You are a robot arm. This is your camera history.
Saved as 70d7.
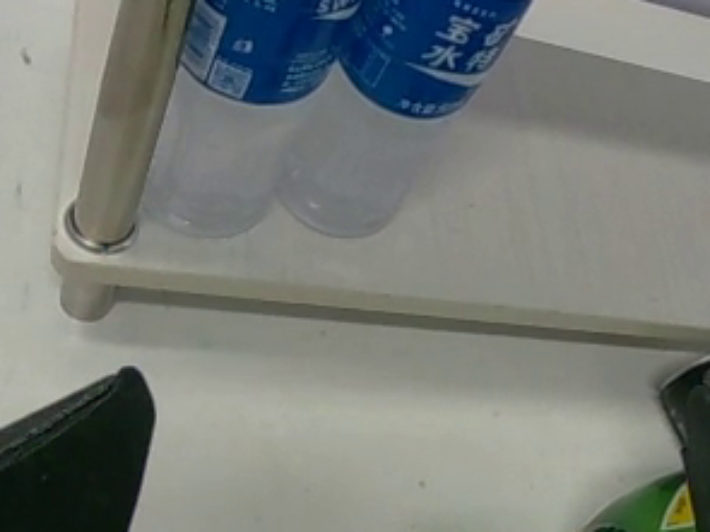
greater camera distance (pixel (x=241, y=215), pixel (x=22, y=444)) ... pixel (x=241, y=215)
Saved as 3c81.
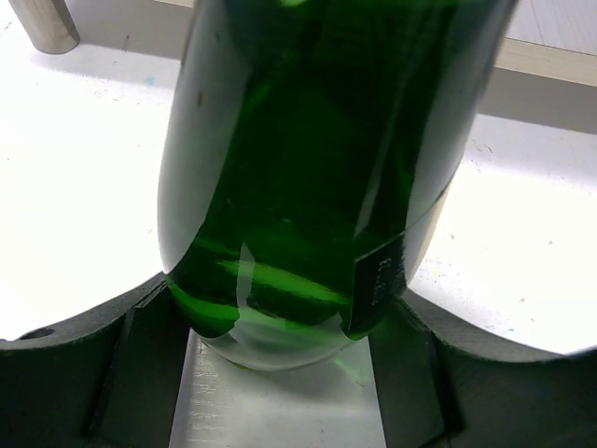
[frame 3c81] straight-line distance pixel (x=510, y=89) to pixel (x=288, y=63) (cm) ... 25.0
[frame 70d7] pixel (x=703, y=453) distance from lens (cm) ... 13.2
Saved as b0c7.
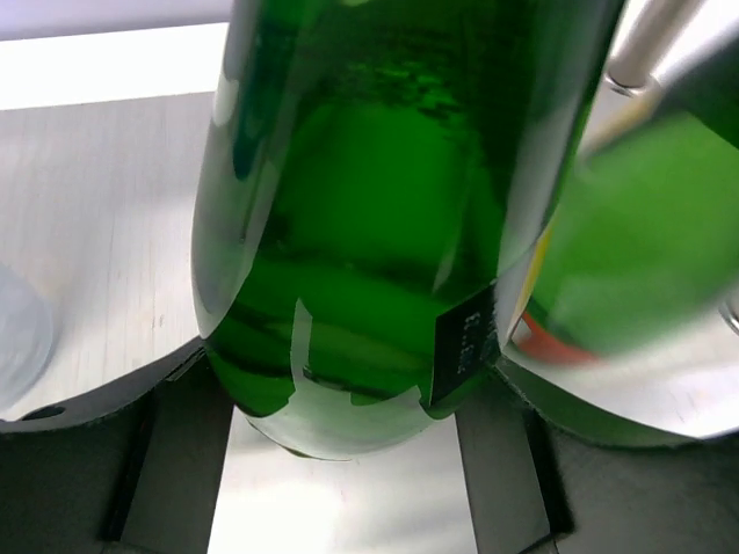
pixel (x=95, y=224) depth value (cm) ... 21.9
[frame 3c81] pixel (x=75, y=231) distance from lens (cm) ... 16.5
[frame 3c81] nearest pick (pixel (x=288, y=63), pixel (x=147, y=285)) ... pixel (x=288, y=63)
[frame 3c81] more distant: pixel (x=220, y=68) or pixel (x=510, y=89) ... pixel (x=510, y=89)
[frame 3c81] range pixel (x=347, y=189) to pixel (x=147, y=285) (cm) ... 8.3
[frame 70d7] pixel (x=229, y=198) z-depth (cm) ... 42.1
